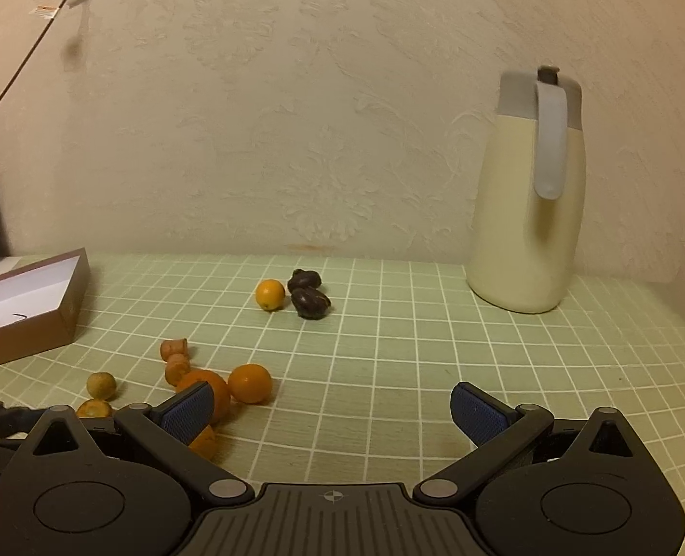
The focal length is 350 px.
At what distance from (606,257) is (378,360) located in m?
0.438

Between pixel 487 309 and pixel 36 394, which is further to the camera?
pixel 487 309

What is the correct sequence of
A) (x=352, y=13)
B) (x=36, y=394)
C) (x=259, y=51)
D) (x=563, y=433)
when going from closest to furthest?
1. (x=563, y=433)
2. (x=36, y=394)
3. (x=352, y=13)
4. (x=259, y=51)

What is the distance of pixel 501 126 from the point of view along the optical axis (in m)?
0.327

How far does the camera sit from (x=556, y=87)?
0.838 ft

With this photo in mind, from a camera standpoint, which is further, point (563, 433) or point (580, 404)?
point (580, 404)

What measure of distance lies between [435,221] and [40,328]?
0.523 m

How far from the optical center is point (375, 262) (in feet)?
1.606

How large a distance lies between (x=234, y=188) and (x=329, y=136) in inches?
6.29

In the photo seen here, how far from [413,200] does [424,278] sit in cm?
11.2

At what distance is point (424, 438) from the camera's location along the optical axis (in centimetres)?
23.9

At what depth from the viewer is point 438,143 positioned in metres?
0.442

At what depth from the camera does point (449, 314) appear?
1.252ft

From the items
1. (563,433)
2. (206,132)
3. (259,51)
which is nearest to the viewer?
(563,433)

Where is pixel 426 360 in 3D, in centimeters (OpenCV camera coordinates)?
(7.7, 7.5, 31.6)

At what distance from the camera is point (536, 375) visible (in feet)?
0.954

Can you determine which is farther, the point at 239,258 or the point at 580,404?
the point at 239,258

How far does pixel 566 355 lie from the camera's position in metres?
0.313

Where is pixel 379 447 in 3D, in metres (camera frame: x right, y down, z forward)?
(0.027, 0.119, 0.233)

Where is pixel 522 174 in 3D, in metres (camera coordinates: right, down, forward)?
(0.179, -0.105, 0.317)

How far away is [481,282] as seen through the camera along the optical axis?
0.402m

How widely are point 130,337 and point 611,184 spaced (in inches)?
26.52

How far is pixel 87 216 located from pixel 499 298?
2.249ft
